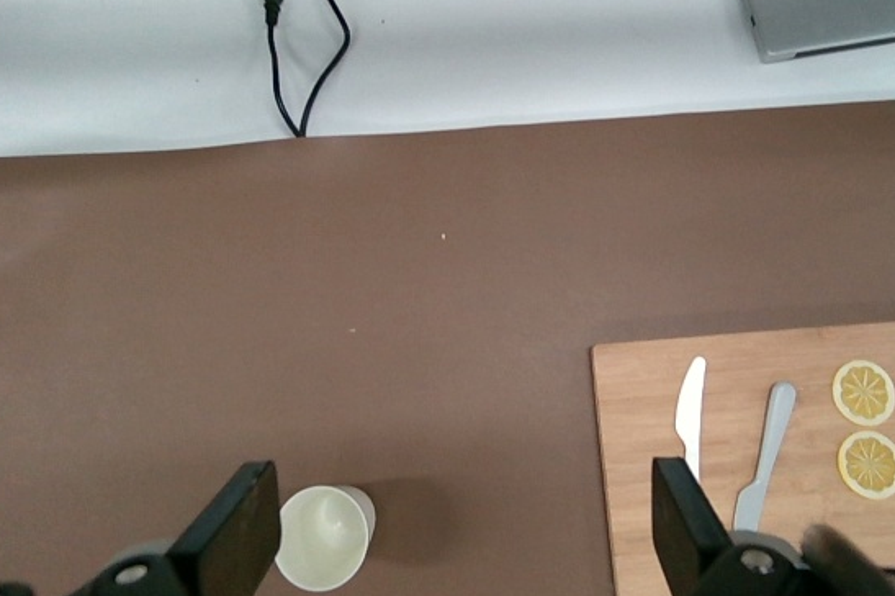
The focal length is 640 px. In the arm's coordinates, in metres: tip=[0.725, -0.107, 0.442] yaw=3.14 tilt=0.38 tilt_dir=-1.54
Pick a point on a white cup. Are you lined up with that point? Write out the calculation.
White cup: at (326, 521)
Going straight down, the gripper lands at: (498, 426)
Gap right in the picture ≈ -0.150 m
Gap up in the picture ≈ -0.076 m
Picture right, in the arm's axes = (cos(yaw), sin(yaw)) = (cos(3.14), sin(3.14)) = (-1.000, 0.002)
Picture up, in the arm's axes = (-sin(yaw), cos(yaw)) = (-0.002, -1.000)
Move = gap right · picture right + gap up · picture up = -0.150 · (-1.000, 0.002) + (-0.076) · (-0.002, -1.000) = (0.150, 0.076) m
New position = tip + move = (0.725, -0.107) + (0.150, 0.076) = (0.875, -0.031) m
Distance to move = √(0.150² + 0.076²) = 0.168 m
Lined up (within 0.02 m)? 0.168 ≥ 0.02, so no
